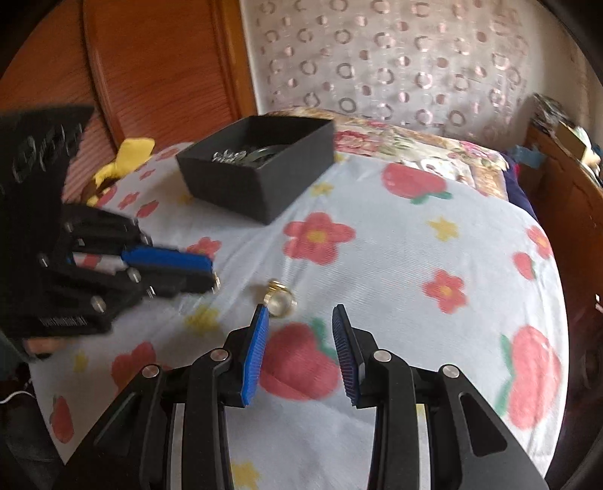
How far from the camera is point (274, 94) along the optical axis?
1.84 metres

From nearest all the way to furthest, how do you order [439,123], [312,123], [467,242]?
[467,242], [312,123], [439,123]

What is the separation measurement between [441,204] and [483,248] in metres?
0.06

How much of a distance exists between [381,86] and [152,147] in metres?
1.72

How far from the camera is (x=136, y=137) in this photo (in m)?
0.68

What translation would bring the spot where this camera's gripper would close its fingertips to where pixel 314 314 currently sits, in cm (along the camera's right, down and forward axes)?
(0.8, 0.1, 1.3)

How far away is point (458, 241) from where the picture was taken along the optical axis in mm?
167

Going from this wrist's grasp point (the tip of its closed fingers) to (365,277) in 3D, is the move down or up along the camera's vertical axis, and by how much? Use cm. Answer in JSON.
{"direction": "up", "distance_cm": 2.0}

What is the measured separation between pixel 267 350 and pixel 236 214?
0.14 m

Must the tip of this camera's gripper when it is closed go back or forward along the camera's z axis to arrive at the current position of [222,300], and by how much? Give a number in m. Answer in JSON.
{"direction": "forward", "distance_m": 0.026}

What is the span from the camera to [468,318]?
12.3 cm

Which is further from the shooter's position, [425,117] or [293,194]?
[425,117]

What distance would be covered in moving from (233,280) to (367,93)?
6.552 ft

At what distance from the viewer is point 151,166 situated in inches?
14.20

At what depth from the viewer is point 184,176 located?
22.5 centimetres

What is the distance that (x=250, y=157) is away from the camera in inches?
9.65

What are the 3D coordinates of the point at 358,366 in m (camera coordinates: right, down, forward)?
(0.020, 0.039, 0.073)

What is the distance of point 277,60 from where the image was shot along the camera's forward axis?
1.55m

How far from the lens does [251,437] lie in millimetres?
94

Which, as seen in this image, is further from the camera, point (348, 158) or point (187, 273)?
point (348, 158)

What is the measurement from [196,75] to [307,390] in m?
1.27

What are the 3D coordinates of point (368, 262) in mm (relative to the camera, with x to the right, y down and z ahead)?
(49, 6, 164)

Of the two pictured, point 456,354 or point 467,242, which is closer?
point 456,354

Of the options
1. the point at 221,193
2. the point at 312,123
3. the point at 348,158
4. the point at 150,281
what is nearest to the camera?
the point at 150,281

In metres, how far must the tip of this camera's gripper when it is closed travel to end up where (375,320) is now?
0.05

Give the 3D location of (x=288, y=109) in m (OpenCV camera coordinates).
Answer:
(-0.069, -0.858, 1.191)

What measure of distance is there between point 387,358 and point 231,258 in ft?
0.46
